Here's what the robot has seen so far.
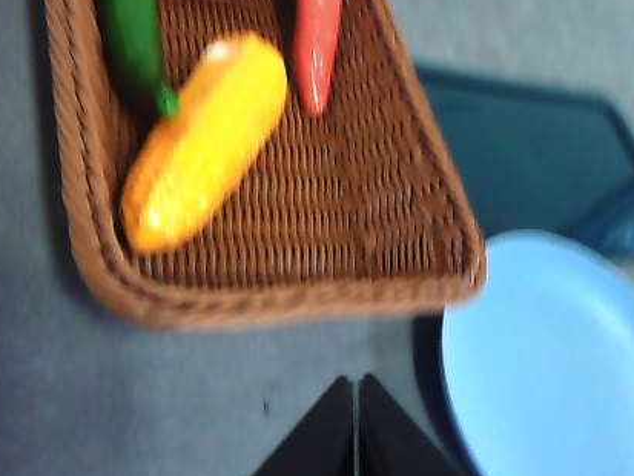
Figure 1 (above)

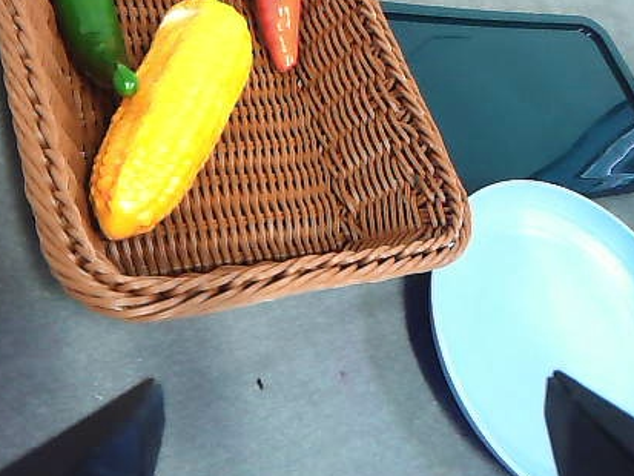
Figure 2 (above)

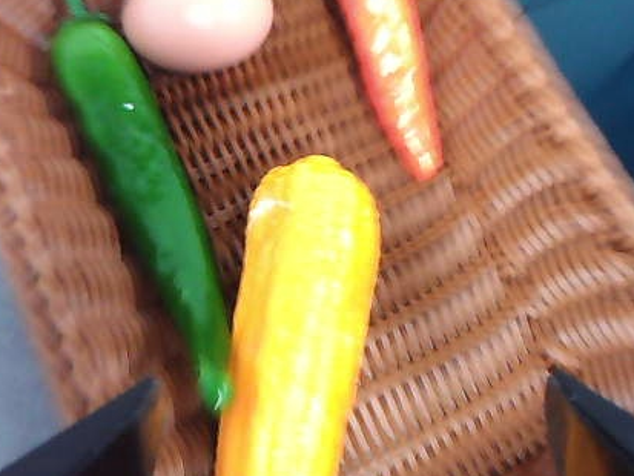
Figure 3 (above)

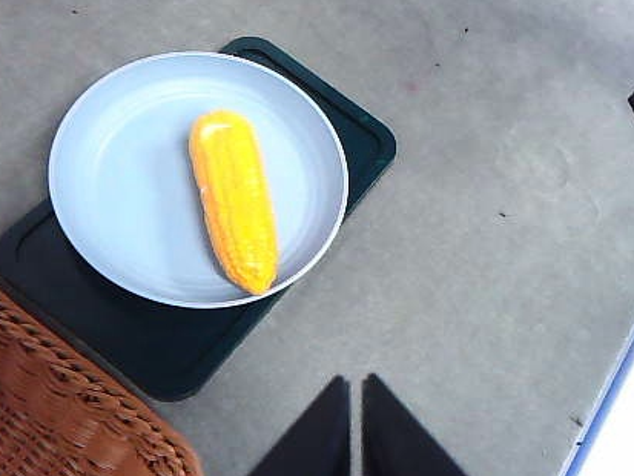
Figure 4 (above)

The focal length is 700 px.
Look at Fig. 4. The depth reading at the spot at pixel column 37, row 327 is 39.5 centimetres.
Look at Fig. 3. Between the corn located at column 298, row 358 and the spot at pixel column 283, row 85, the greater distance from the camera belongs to the spot at pixel column 283, row 85.
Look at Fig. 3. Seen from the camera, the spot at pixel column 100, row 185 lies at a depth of 27.0 centimetres.
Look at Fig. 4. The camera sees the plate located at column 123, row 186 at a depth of 50.6 centimetres.
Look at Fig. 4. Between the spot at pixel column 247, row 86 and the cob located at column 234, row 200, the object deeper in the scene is the spot at pixel column 247, row 86.
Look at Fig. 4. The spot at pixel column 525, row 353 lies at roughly 50.1 centimetres from the camera.
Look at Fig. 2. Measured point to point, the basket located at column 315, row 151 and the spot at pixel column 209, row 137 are 8.6 centimetres apart.
